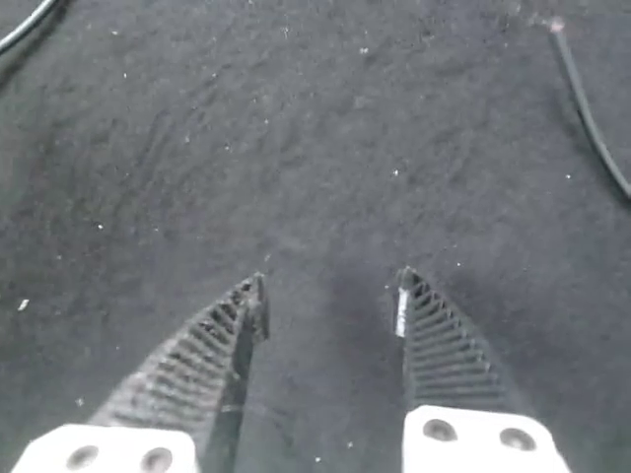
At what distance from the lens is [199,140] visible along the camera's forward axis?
160mm

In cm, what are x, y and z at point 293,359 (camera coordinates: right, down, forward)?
(-0.5, 4.3, 14.7)

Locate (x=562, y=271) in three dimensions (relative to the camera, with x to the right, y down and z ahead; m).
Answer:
(0.082, 0.014, 0.147)

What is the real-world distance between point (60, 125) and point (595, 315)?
0.20m

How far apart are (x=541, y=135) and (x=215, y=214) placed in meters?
0.12

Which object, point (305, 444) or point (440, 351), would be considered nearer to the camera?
point (440, 351)

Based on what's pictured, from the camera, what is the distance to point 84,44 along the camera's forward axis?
168 mm

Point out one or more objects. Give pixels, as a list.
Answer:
- black cord (588, 113)

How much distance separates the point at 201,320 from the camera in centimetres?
10.6

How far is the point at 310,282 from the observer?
15.0 centimetres

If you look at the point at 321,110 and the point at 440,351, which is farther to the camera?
the point at 321,110

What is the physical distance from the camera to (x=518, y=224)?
150 mm

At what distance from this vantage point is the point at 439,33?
16.1 cm

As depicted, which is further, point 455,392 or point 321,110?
point 321,110

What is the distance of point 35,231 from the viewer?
6.25 inches

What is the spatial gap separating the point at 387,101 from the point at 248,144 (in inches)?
2.02

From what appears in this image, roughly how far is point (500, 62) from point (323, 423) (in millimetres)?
136

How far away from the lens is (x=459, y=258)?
0.489ft
